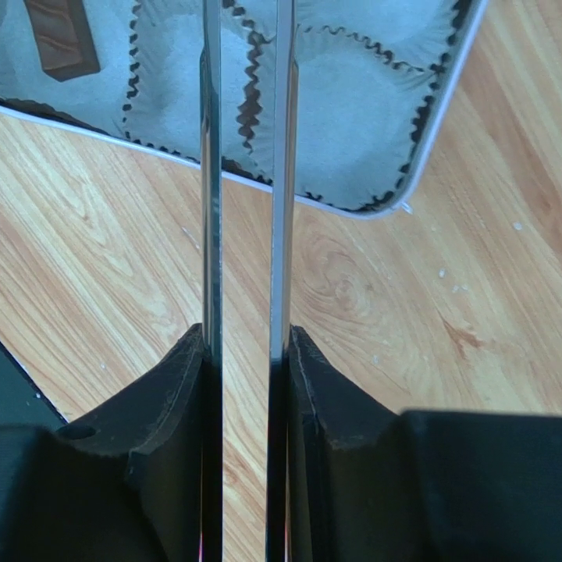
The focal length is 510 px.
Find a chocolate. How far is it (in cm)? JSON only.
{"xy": [61, 30], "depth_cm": 20.3}
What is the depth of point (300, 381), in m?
0.10
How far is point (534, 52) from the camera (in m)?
0.21
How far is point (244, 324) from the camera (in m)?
0.26
